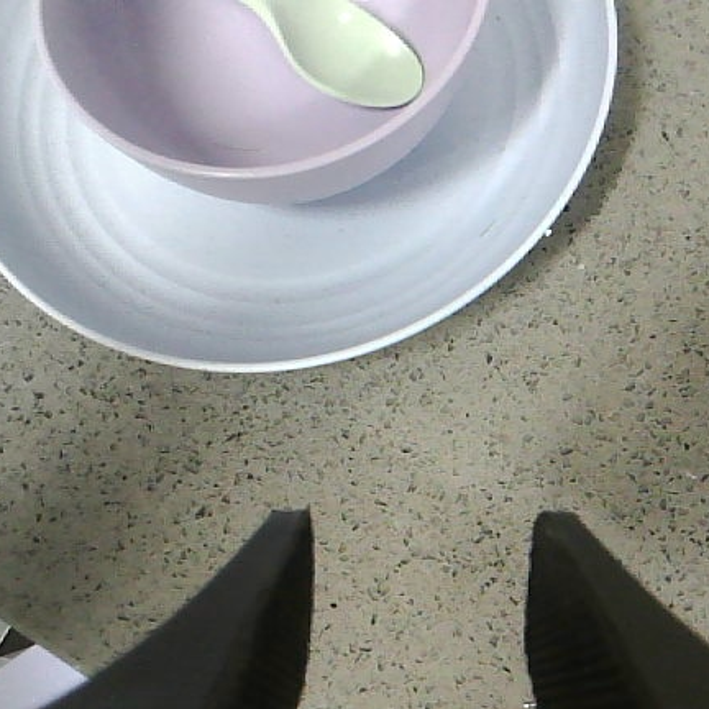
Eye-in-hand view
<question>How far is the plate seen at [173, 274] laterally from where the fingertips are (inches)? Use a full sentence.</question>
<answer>To line the gripper up with the plate seen at [173, 274], it needs to move 3.2 in left.</answer>
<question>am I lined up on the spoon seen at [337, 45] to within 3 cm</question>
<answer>No</answer>
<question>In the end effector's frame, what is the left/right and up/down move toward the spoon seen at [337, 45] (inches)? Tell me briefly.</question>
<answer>Shift 1.1 in left and 3.0 in up.</answer>
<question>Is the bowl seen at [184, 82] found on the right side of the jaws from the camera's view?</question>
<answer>No</answer>
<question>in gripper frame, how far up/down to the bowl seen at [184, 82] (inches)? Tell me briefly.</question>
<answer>Shift 2.5 in up.</answer>
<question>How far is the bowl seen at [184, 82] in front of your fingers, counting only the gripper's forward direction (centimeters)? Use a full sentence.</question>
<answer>The forward offset of the bowl seen at [184, 82] from the gripper's fingertips along the gripper's pointing direction is 19.6 cm.</answer>
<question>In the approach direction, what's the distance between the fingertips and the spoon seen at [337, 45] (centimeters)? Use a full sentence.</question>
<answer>For the fingertips to be even with the spoon seen at [337, 45], the arm must advance 19.3 cm.</answer>
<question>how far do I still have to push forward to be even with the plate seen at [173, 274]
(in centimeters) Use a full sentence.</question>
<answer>The gripper's remaining advance to be level with the plate seen at [173, 274] is 15.6 cm.</answer>
